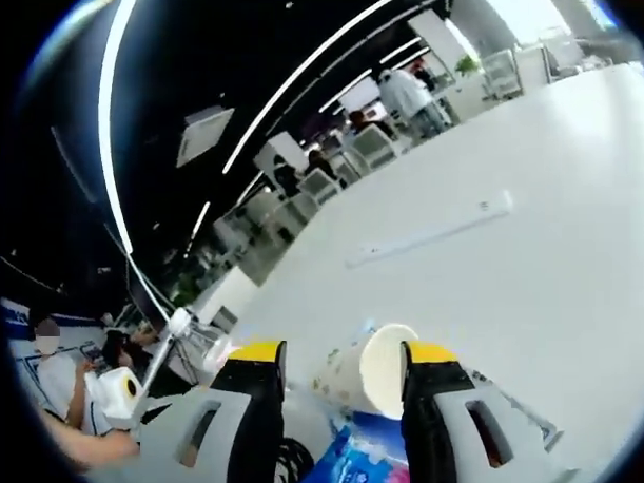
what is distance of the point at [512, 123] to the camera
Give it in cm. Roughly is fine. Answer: 33
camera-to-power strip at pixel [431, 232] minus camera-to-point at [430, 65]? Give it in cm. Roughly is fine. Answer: -324
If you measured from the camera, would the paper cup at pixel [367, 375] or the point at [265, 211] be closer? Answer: paper cup at pixel [367, 375]
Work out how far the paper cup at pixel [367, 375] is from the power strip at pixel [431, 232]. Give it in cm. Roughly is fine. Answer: 26
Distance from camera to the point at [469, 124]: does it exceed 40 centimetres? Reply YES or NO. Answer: YES
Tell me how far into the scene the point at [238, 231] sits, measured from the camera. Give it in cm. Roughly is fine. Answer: 509
